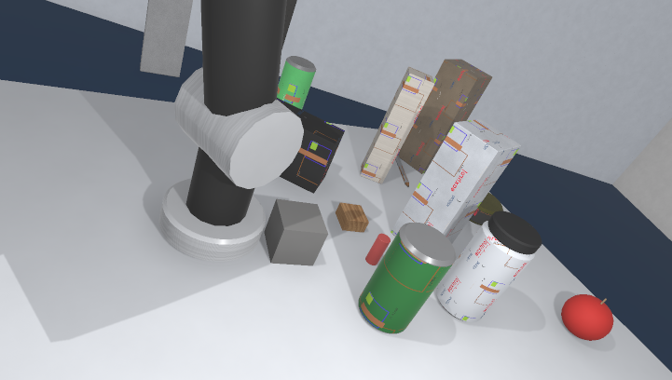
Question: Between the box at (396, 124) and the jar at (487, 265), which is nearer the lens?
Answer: Should be the jar.

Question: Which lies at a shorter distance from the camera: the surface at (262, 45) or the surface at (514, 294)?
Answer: the surface at (262, 45)

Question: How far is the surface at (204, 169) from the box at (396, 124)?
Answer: Somewhere around 36.8cm.

